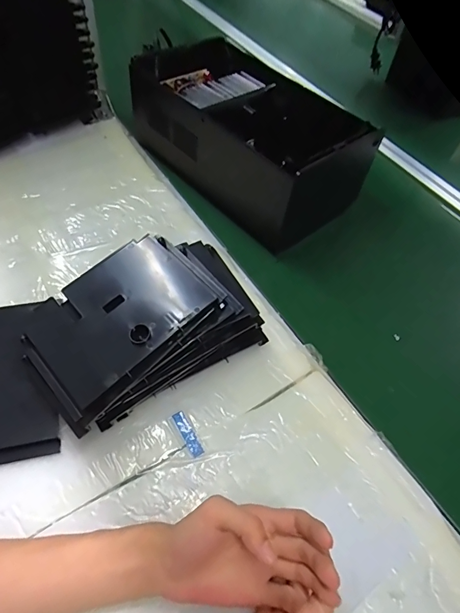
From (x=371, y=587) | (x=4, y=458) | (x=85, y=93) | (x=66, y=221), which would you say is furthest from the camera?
(x=85, y=93)

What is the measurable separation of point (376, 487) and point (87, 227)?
485mm

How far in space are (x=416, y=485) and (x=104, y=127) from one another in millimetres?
705

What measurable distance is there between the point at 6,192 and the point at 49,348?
323 mm

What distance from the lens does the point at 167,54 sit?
24.46 inches

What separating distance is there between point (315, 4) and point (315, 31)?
11.7 cm

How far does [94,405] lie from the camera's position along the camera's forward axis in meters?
0.361

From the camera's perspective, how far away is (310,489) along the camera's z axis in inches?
15.11

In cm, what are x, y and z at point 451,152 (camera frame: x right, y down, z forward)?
(55.6, -38.7, 99.6)

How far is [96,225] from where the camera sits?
0.565 m

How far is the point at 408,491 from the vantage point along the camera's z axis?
0.389 m

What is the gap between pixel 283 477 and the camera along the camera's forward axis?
388 millimetres

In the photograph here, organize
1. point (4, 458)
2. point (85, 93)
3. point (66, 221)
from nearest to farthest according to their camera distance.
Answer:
1. point (4, 458)
2. point (66, 221)
3. point (85, 93)

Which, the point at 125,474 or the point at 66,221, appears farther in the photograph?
the point at 66,221

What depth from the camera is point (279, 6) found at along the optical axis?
146.6 cm

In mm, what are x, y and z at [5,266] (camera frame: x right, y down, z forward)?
(-293, -52, 516)

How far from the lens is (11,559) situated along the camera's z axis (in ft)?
0.982

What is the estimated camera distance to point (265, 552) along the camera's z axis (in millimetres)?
280

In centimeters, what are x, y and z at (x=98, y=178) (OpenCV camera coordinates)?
(-20.5, -20.1, 61.9)

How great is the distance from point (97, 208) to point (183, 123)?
0.176 m

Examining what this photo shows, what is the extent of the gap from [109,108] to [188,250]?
17.36 inches

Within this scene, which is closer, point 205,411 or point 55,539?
point 55,539

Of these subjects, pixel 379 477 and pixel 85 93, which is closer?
pixel 379 477
